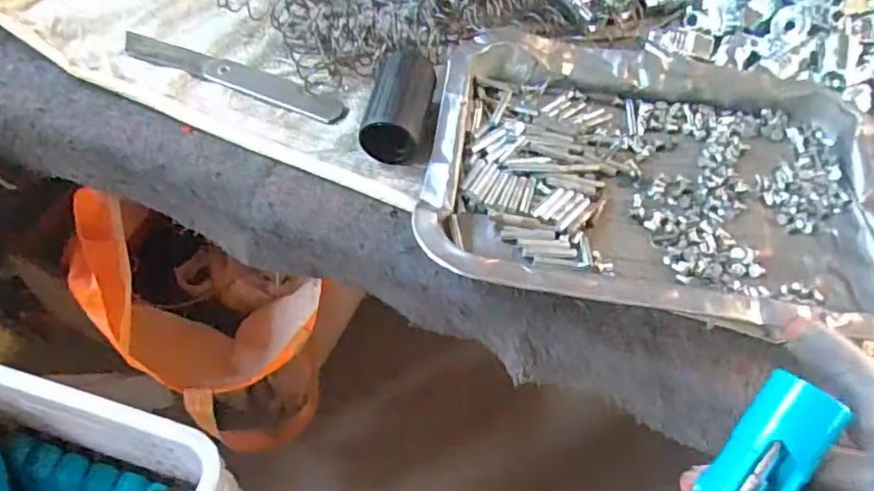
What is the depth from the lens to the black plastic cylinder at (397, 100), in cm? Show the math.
Opposite edges: (418, 53), (382, 162)
Actual size across the view ~ 6.6 cm
Size in pixels = sqrt((418 - 382)**2 + (162 - 53)**2) = 115 px
Focal length ~ 600 px
Distance = focal length * actual size / size in pixels = 600 * 6.6 / 115 = 34.4 cm
